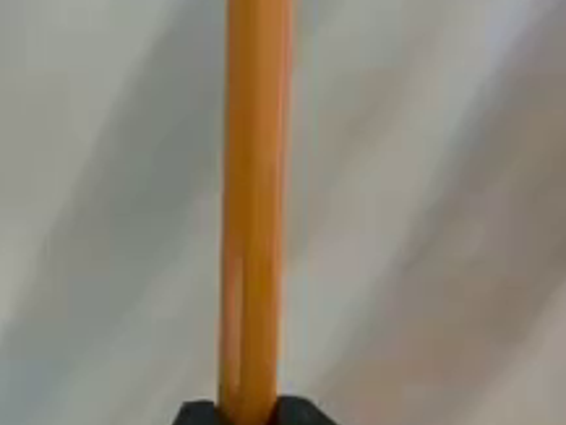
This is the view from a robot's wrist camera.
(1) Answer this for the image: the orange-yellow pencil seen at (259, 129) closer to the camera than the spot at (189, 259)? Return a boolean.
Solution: true
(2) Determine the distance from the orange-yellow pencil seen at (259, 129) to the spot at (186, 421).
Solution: That's roughly 0.035 metres.
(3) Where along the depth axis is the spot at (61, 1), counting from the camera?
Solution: About 0.139 metres from the camera.
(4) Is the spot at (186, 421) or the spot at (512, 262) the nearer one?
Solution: Pretty sure it's the spot at (186, 421).
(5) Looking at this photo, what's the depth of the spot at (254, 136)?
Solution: It's 0.095 metres away.
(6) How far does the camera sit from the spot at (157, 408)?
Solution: Depth: 0.159 metres.
